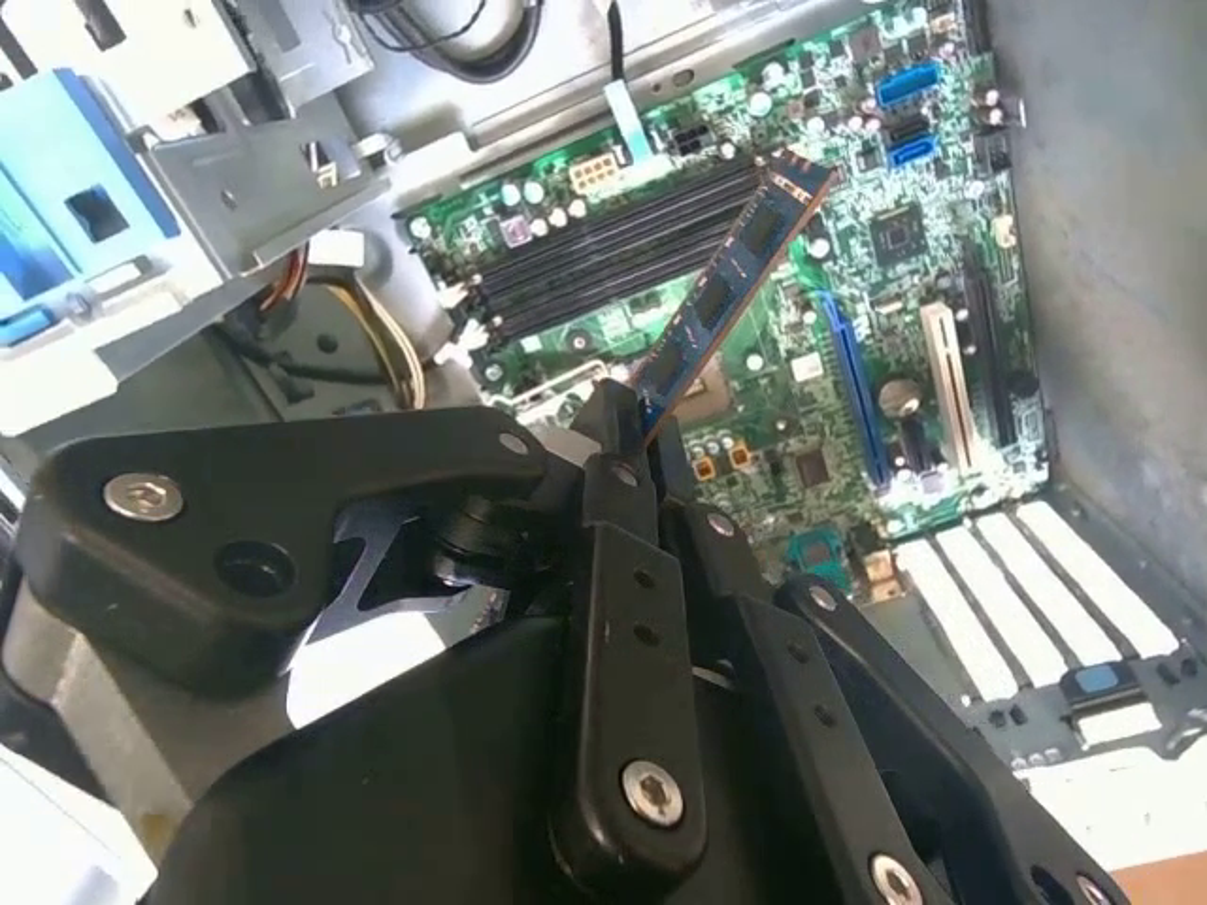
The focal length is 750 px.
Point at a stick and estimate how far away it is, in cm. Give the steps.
Location: (736, 283)
Opposite edges: (643, 423), (808, 161)
Size in the image = √((808 − 643)² + (423 − 161)²) = 310 px
Real size ≈ 5.6 cm
Depth = focal length × real size ÷ size in the image = 750 × 5.6 ÷ 310 = 13.5 cm
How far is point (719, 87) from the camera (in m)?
0.294
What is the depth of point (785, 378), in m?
0.352
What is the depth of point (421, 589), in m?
0.106
